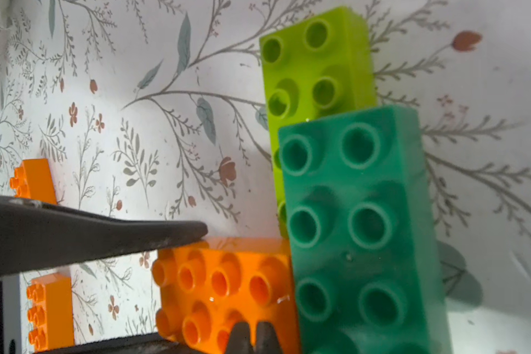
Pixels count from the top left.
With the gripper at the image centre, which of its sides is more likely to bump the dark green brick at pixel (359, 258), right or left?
right

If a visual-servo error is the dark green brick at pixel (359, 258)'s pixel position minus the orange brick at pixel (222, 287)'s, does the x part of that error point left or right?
right

